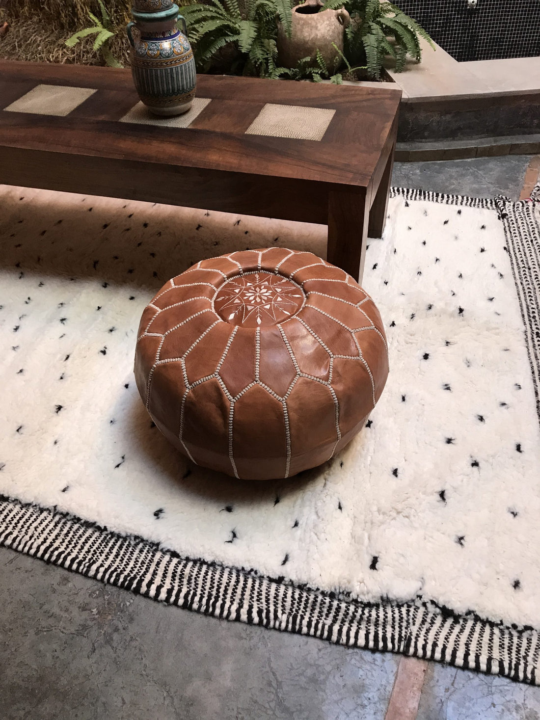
the circular leather medallion depth value (m) = 1.73
the brown leather pouf depth value (m) = 1.64
the wooden table leg at <348, 229> depth value (m) = 1.97
the wooden table leg at <348, 229> width (m) = 0.09
